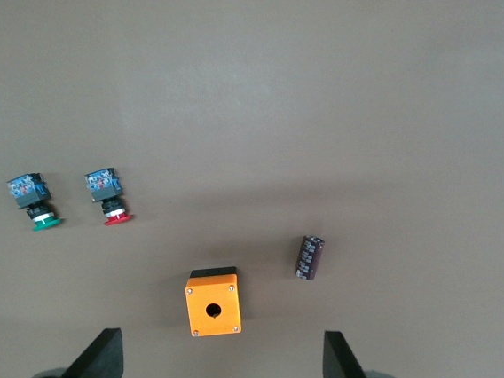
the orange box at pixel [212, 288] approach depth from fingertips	31 cm
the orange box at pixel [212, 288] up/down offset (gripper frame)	down: 8 cm
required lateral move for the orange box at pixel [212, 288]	left
